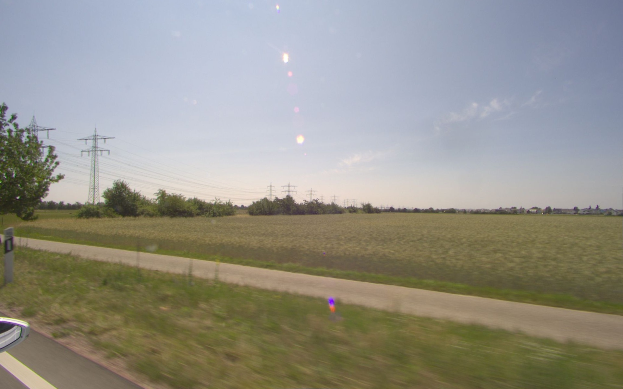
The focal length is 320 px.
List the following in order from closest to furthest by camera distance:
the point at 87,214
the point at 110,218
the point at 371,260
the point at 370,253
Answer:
the point at 371,260, the point at 370,253, the point at 110,218, the point at 87,214

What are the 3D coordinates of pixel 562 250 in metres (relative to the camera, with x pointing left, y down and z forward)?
(-10.67, 2.04, 13.55)

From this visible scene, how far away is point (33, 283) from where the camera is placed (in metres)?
6.17

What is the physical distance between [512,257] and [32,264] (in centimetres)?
1548

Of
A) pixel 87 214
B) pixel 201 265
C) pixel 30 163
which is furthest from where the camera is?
pixel 87 214

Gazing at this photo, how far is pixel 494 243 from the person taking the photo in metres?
16.2

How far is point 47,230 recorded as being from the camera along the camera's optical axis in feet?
94.6

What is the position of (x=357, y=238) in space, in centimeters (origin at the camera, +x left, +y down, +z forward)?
(-254, 204, 1770)

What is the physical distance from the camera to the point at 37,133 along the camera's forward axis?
15.2 metres

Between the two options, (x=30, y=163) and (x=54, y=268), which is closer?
(x=54, y=268)

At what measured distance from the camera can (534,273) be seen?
9439 mm

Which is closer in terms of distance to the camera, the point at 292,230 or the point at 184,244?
the point at 184,244

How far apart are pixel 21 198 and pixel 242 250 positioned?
37.2ft

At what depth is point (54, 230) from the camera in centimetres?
2834

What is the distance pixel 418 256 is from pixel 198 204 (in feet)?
179

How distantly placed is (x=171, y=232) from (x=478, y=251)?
17.8 metres

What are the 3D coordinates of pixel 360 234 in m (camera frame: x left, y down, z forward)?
(-3.19, 2.12, 20.91)

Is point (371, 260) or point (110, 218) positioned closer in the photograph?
point (371, 260)

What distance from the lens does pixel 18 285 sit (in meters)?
5.86

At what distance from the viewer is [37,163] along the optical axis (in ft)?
58.0

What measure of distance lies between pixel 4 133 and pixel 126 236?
8965 millimetres

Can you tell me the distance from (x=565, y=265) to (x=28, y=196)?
22.5 metres

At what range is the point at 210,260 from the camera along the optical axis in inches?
612
